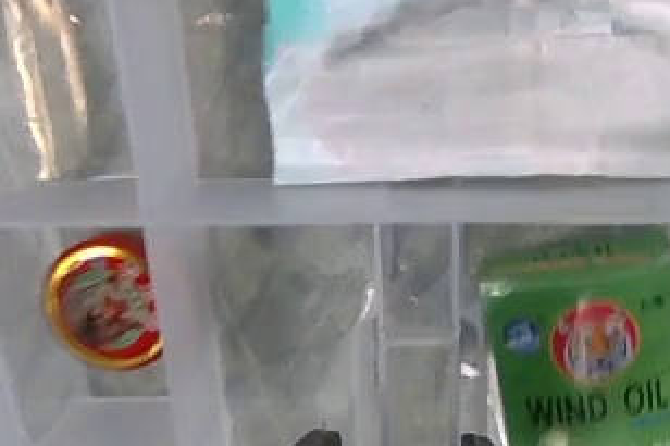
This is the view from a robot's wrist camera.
Which way should the green Wind Oil carton at x=588, y=312 slide to get closer to the centre of the photo, right or left?
(1) right (2) left
-> 2
Which side should I shove the round red-and-gold tin at x=98, y=299 from, left or right, so it slides out of the frame across the more distant side edge?
(1) left (2) right
-> 1
If a spotlight crossed the photo starting at the right edge, would it light the round red-and-gold tin at x=98, y=299 after or before lighting the centre?
(1) before (2) after
-> 2
